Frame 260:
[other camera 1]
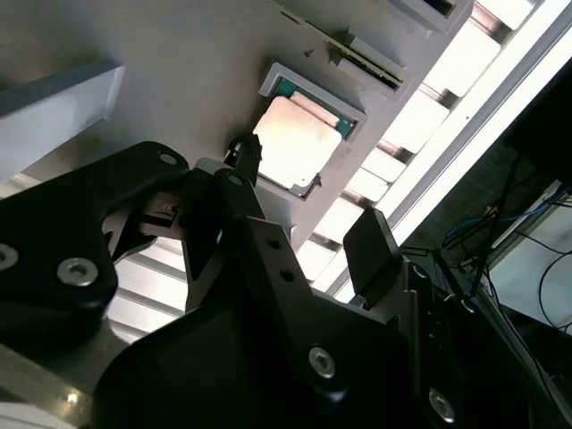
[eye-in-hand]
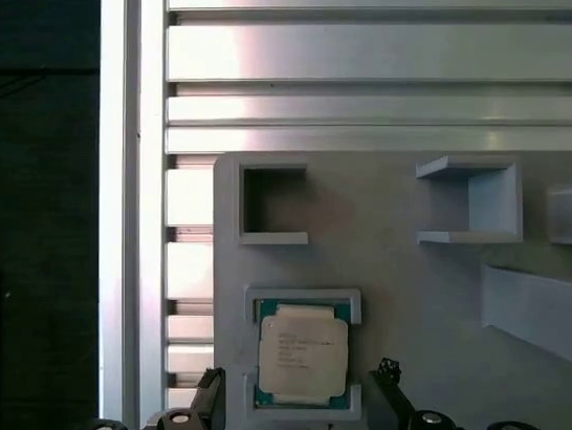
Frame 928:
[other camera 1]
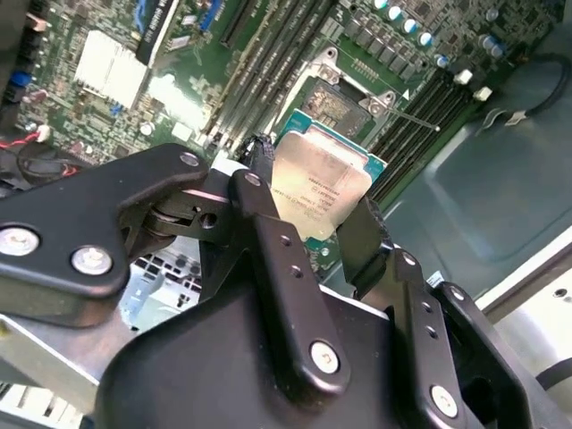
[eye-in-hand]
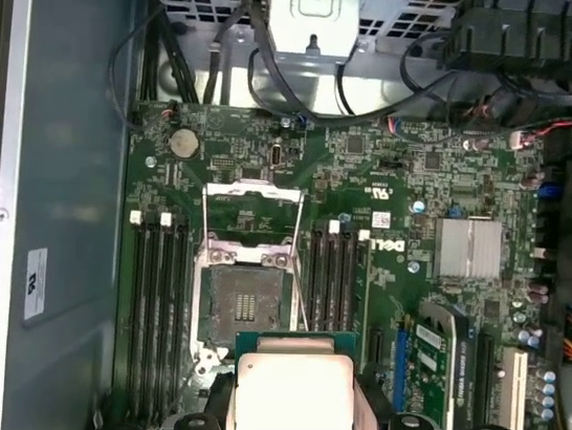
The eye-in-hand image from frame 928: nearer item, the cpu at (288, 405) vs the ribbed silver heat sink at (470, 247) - the cpu
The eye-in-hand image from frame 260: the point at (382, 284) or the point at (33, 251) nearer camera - the point at (382, 284)
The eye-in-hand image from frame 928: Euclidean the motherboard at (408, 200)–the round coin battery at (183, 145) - 0.168 m
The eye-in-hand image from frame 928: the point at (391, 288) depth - 0.307 m
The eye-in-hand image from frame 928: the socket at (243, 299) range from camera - 0.296 m
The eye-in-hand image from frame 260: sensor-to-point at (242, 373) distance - 0.217 m
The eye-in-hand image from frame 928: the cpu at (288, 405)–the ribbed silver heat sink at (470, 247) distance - 0.206 m
